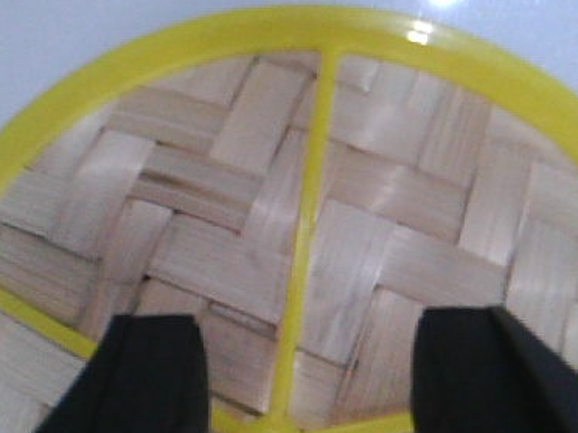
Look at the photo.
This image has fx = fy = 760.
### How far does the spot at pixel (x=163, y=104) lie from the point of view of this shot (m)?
Somewhere near 0.195 meters.

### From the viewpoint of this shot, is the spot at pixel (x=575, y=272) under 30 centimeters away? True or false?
true

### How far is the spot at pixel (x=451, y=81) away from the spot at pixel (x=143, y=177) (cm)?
Around 8.5 centimeters.

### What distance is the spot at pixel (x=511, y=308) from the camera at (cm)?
I'd estimate 18.3 centimeters.

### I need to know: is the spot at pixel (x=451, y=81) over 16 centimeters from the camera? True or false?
true

